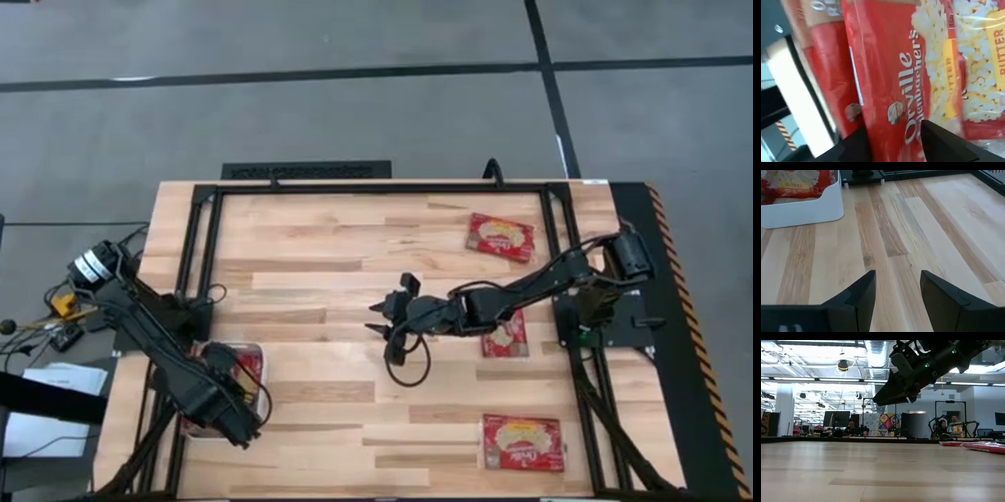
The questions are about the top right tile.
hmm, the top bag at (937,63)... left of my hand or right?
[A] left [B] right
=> B
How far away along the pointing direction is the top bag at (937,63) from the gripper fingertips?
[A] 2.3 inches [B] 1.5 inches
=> B
